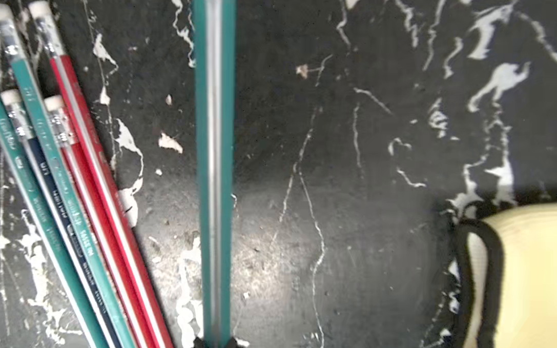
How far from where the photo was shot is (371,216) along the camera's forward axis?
15.6 centimetres

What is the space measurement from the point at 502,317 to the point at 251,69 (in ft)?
0.436

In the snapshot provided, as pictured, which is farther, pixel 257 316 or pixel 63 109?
pixel 257 316

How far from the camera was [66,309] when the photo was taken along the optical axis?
0.153 metres

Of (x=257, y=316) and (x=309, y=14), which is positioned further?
(x=257, y=316)

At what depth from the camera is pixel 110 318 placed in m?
0.150

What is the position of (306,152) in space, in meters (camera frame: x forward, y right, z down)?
(0.146, 0.010, -0.008)

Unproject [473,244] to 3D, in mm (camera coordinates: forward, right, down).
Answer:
(155, 77, 27)

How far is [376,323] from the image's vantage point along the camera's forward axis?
170mm

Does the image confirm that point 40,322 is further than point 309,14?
Yes

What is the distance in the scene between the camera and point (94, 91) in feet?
0.428

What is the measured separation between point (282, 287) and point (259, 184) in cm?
4.7

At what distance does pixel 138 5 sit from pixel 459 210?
0.500ft

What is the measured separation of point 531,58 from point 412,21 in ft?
0.152

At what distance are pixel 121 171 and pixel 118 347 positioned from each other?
8.0cm

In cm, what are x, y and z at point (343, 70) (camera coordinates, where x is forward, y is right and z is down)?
(14.0, 2.4, -3.7)

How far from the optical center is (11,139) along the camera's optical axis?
0.414 ft

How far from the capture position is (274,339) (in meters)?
0.167

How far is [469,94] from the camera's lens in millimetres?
147

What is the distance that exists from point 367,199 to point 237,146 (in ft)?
0.192

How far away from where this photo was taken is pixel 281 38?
134mm
